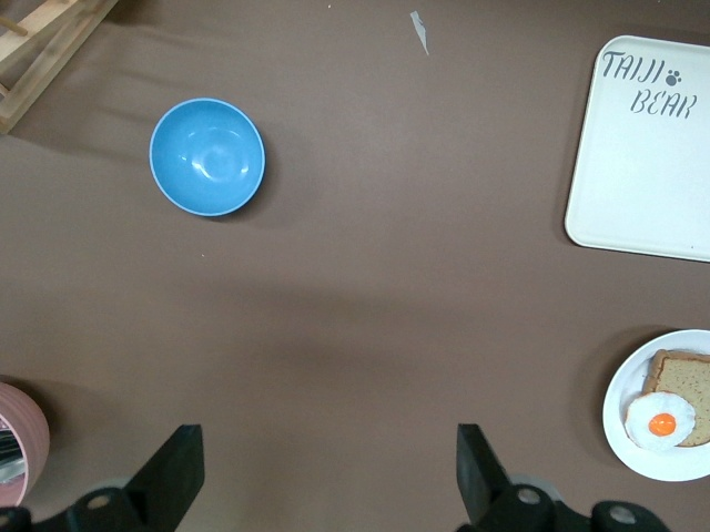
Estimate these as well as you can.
what is distance of the spot at (226,212) to the camera
(in cm) Answer in JSON.
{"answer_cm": 52.0}

What's the distance to the spot at (175,208) from the camera position, in cm? Answer in JSON.
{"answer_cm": 56.0}

Is the spot at (419,61) less than 100 centimetres from the camera? Answer in JSON.
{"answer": true}

How far is the spot at (607,407) from me, looking through this camera, in cm? Answer in JSON.
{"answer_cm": 59.0}

How far does the camera sit from the spot at (321,36), in cm? Answer in JSON.
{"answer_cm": 52.9}

